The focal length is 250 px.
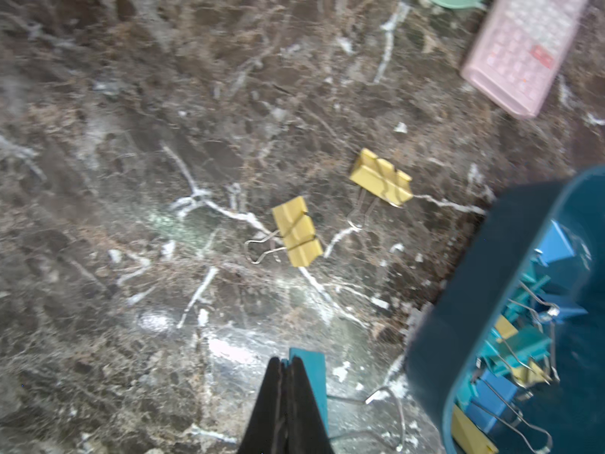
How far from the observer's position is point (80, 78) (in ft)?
0.576

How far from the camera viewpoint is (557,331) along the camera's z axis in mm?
281

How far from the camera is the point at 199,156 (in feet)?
0.649

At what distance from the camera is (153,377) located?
0.658ft

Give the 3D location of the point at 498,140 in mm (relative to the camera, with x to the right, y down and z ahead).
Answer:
(188, -79, 258)

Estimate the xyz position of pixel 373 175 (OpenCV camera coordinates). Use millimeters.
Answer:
(57, -39, 211)

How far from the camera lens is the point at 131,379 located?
0.197 m

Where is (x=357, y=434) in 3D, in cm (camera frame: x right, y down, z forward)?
(5.1, 18.5, 24.6)

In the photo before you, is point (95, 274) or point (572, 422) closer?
point (95, 274)

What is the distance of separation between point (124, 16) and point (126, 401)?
11.06 inches

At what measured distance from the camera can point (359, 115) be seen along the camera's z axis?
0.225 m

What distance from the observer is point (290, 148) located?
0.214m

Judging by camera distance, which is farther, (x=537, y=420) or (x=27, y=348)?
(x=537, y=420)

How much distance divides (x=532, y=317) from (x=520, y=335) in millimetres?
28

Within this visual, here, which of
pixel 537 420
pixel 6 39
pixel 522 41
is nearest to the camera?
pixel 6 39

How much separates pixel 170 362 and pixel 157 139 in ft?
0.553

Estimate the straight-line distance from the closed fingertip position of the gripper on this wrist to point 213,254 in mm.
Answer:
132

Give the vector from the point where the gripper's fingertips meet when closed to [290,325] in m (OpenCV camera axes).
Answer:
(-0.005, 0.031, 0.128)

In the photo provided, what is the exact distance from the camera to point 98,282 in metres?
0.187

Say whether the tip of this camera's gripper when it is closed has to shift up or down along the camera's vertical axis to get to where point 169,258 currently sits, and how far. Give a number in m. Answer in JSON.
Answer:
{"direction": "up", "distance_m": 0.027}

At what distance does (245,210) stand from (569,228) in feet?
1.069

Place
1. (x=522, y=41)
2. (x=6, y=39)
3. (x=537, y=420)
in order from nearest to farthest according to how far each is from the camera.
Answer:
(x=6, y=39) → (x=522, y=41) → (x=537, y=420)

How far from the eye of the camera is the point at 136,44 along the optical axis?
0.183 m

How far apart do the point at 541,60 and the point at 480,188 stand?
115 mm

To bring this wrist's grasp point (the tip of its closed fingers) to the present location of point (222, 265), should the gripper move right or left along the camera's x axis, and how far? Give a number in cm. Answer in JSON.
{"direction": "left", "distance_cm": 6.1}

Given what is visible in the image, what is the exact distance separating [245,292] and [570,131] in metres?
0.355
